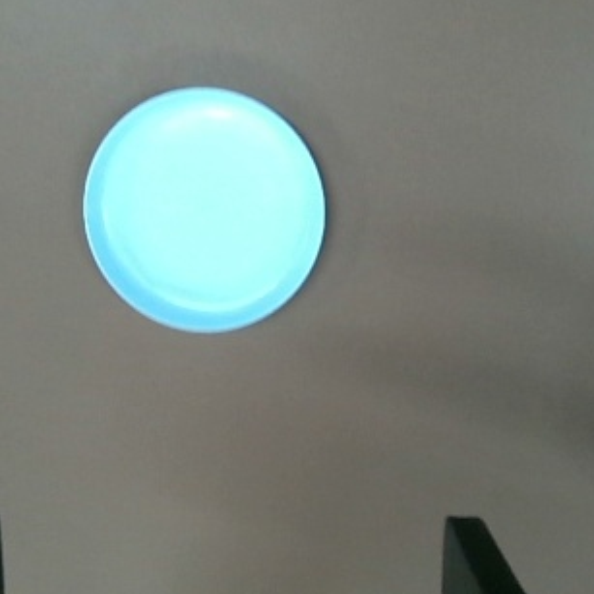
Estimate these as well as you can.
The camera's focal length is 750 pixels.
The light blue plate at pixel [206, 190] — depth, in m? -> 0.581 m
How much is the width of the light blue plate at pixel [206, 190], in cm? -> 18.7 cm
